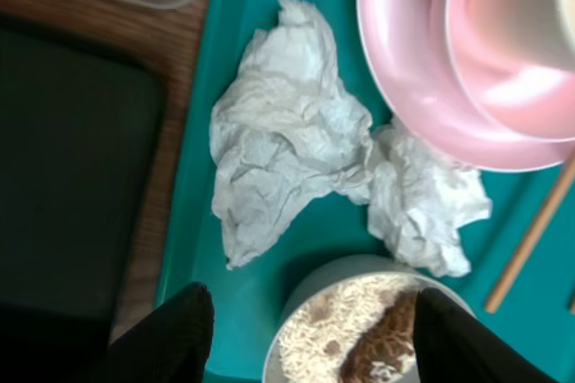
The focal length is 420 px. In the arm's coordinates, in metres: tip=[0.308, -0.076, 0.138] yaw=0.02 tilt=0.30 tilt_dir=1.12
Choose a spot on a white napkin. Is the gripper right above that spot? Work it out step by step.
White napkin: pixel (293, 146)
Spot straight below the gripper: (279, 175)
Offset right in the picture ~ 0.007 m
Offset up in the picture ~ 0.017 m
Picture right, in the arm's axes = (cos(yaw), sin(yaw)) = (cos(0.02), sin(0.02)) = (1.000, 0.020)
Picture up, in the arm's axes = (-sin(yaw), cos(yaw)) = (-0.020, 1.000)
Move = offset right * picture right + offset up * picture up = 0.007 * (1.000, 0.020) + 0.017 * (-0.020, 1.000) = (0.007, 0.017) m
Goal = tip + move = (0.308, -0.076) + (0.007, 0.017) = (0.315, -0.059) m
Length of the move = sqrt(0.007**2 + 0.017**2) = 0.018 m
Lined up (within 0.02 m)? 0.018 < 0.02, so yes
